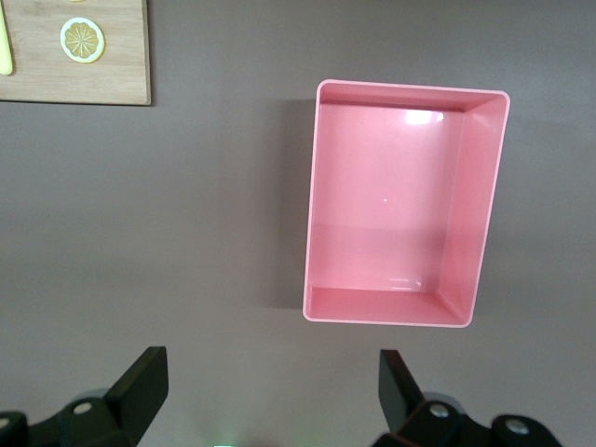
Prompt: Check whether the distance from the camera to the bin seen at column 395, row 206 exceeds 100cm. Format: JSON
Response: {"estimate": false}

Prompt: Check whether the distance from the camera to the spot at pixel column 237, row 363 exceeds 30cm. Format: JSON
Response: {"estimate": true}

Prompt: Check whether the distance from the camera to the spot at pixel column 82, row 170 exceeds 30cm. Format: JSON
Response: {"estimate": true}

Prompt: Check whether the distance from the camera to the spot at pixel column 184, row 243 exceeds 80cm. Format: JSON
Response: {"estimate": false}

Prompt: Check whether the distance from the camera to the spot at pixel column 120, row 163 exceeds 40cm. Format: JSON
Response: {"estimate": true}

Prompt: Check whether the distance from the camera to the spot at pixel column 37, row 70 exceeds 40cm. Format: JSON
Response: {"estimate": true}

